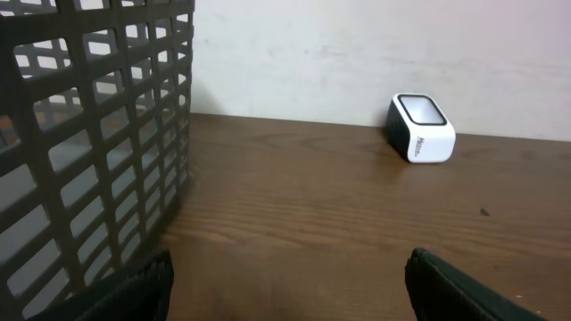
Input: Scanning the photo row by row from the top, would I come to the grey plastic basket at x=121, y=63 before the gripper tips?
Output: yes
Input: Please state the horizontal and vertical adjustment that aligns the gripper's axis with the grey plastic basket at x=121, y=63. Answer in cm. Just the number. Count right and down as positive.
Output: -10, -5
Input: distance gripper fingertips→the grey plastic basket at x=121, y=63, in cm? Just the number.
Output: 16
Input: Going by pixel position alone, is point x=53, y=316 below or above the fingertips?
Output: below
